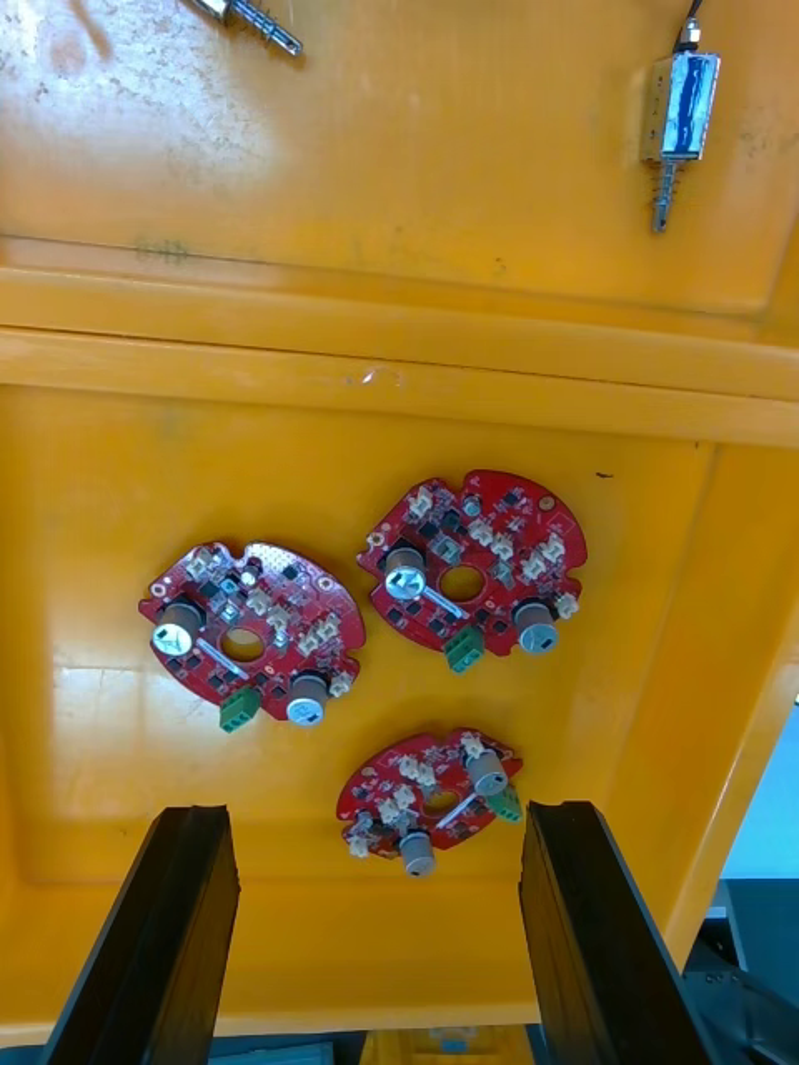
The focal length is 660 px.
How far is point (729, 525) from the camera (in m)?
0.27
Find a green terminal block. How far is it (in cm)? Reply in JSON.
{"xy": [240, 708], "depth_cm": 28.5}
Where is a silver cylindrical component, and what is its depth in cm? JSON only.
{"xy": [416, 852], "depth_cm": 32.5}
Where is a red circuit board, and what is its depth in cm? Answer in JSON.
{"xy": [282, 601], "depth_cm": 26.9}
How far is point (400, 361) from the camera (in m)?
0.18
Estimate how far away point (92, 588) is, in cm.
27.2
